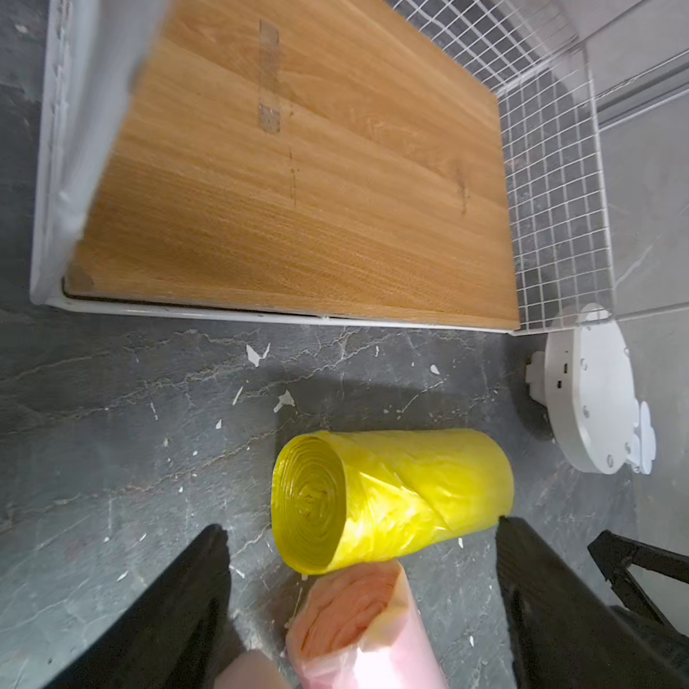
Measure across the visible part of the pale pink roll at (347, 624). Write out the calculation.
Physical span ~ 5.6 cm
Endpoints: (290, 624), (422, 624)
Apparent span = 422 - 290 = 132 px
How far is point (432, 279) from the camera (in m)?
0.24
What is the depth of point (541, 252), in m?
0.30
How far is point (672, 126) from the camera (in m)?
0.53
